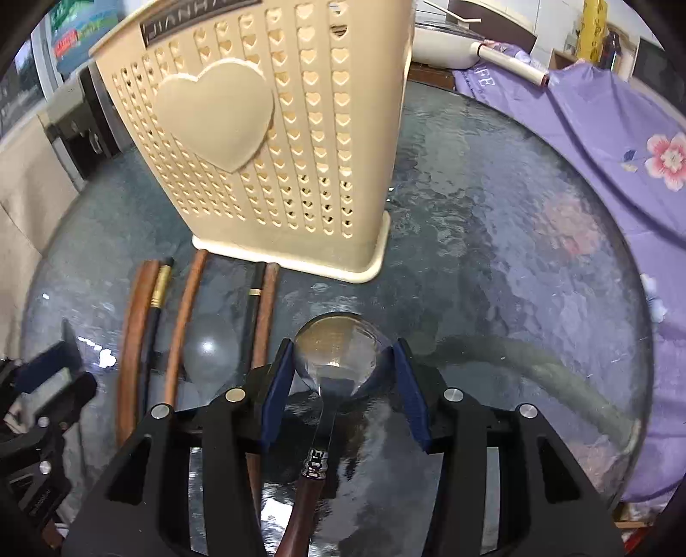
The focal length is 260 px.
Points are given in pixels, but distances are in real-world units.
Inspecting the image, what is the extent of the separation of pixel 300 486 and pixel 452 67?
0.762 meters

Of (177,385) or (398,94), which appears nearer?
(398,94)

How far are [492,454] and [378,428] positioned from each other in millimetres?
65

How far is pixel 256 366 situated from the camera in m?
0.119

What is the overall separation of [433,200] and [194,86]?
177mm

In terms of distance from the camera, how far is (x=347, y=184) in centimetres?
9.8

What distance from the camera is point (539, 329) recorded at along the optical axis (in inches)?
5.15

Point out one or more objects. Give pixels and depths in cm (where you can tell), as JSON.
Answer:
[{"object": "brown-handled spoon", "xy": [341, 356], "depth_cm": 11.0}, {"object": "purple flowered cloth", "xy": [600, 141]}]

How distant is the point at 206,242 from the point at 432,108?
1.116 feet

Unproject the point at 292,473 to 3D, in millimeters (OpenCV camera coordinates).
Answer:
(-24, 93, 97)

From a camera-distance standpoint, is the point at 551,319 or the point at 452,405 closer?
the point at 452,405

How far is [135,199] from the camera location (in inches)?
8.51

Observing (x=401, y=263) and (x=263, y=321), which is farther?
(x=401, y=263)

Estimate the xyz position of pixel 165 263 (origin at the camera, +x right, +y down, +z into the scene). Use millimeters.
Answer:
(-127, -9, 158)

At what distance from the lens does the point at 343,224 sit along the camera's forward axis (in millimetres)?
116

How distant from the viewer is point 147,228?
0.188m

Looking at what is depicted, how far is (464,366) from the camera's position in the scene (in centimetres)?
12.3

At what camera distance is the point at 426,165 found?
8.58 inches
